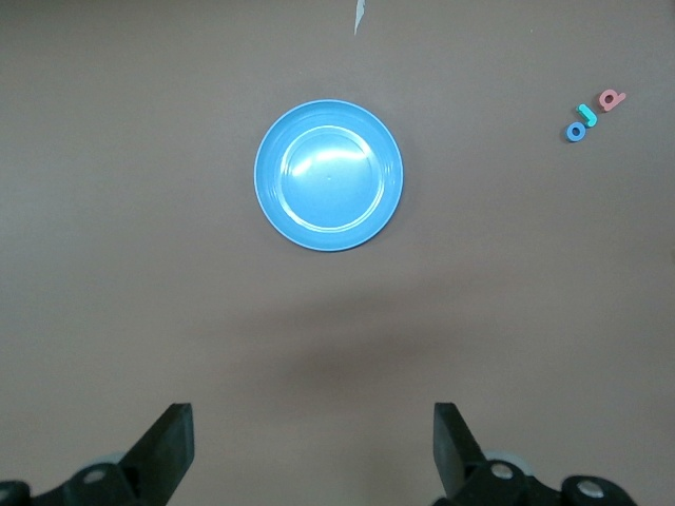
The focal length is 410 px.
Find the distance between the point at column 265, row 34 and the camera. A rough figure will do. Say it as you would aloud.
Fifty-four centimetres

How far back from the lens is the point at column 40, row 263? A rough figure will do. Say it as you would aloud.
Fifty-eight centimetres

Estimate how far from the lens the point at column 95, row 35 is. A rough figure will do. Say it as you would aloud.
Fifty-four centimetres

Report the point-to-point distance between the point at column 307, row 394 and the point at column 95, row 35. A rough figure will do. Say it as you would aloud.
Fifty-seven centimetres

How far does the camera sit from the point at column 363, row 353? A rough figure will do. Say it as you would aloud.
Fifty-nine centimetres

